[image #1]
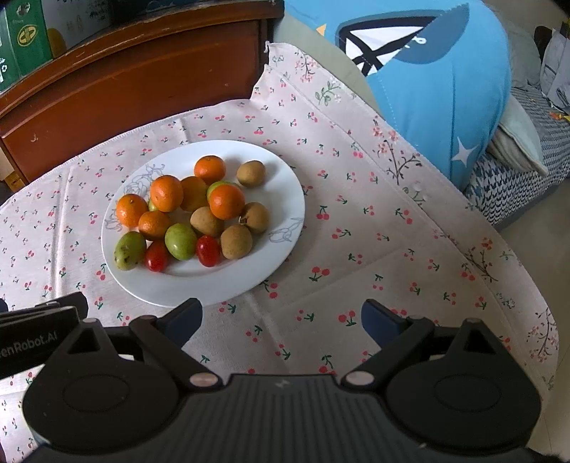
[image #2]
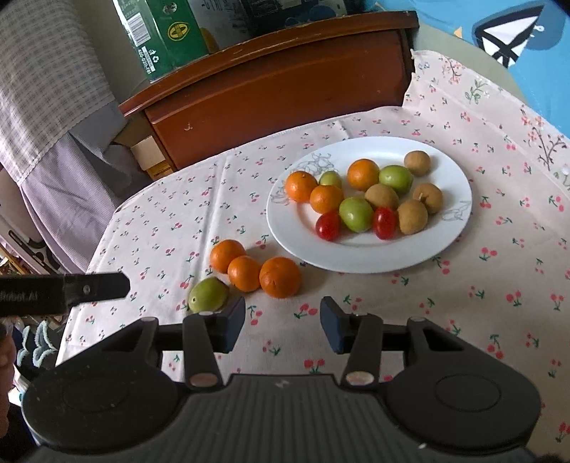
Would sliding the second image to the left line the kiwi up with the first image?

yes

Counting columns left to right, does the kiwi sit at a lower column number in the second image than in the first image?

no

